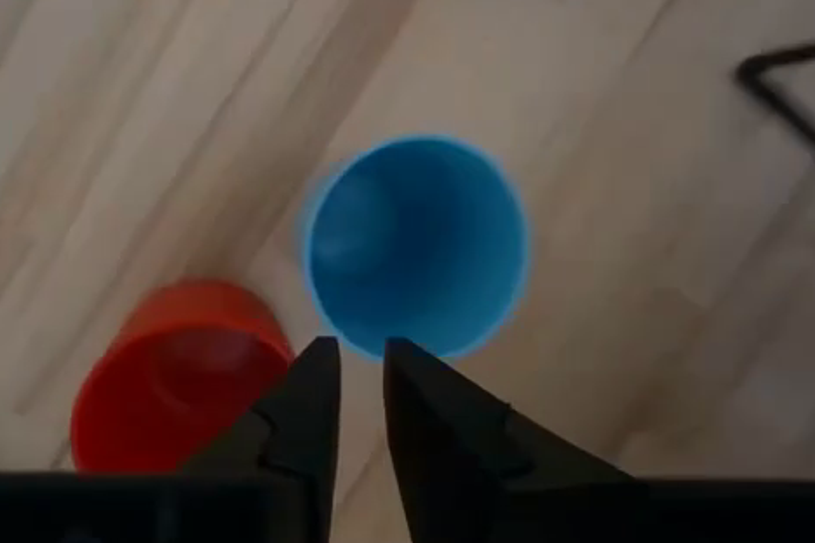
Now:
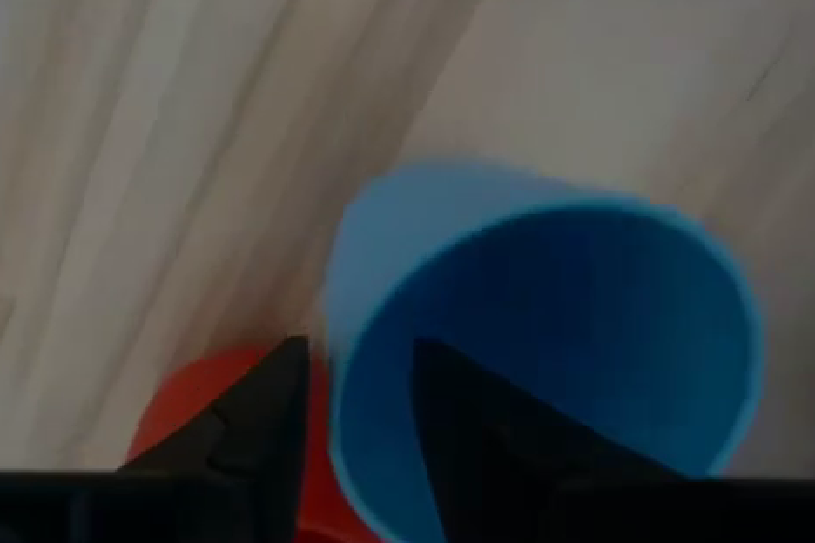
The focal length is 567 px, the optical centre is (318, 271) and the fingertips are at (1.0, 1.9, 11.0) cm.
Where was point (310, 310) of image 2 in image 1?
[257, 256]
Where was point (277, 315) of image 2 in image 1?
[233, 258]
